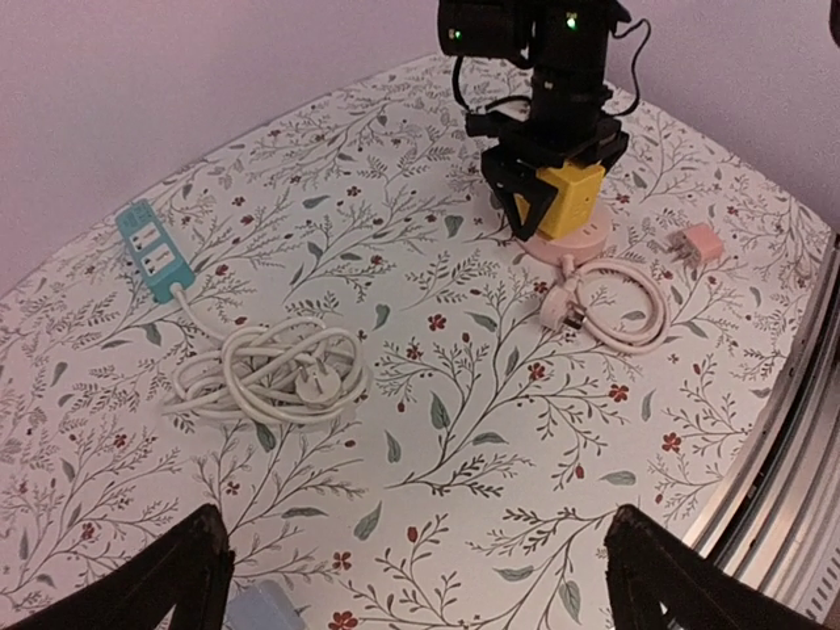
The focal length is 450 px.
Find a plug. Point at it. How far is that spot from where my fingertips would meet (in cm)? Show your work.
Where the fingertips would meet: at (417, 539), depth ≈ 9.3 cm
Plug: at (319, 381), depth ≈ 31.3 cm
Ahead = object depth - fingertip depth = 31.3 - 9.3 = 22.0 cm
Right of the fingertips ≈ -6.9 cm
Down from the fingertips ≈ 0.0 cm
Distance = sqrt(ahead^2 + right^2 + down^2) = sqrt(22.0^2 + (-6.9)^2 + 0.0^2) = 23.1 cm
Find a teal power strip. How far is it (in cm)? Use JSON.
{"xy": [162, 265], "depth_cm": 40.8}
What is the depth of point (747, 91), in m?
0.51
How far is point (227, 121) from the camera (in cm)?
55.6
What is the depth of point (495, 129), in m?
0.38
